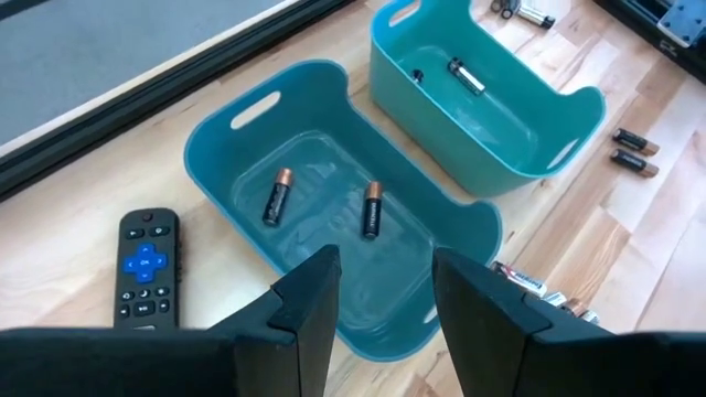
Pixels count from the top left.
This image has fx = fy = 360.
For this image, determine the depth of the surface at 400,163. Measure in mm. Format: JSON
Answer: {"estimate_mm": 300}
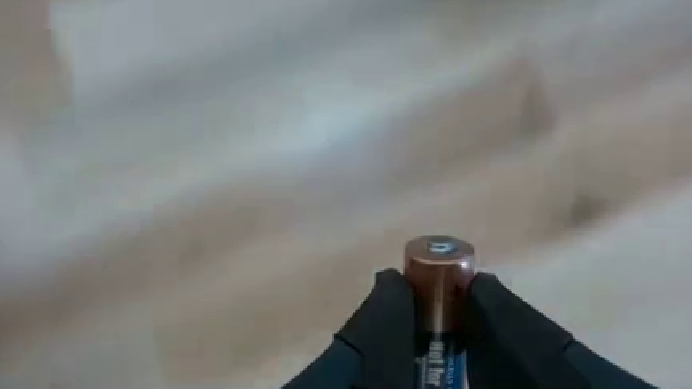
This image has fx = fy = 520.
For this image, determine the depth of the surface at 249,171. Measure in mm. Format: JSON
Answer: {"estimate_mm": 221}
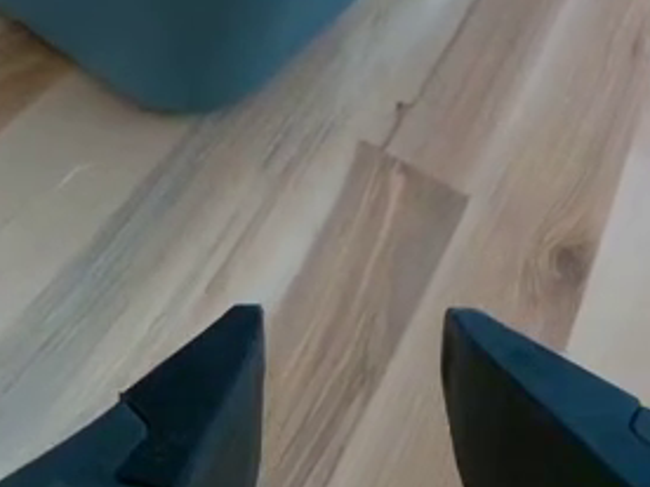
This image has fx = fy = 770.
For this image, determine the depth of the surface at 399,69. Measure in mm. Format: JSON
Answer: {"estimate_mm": 275}
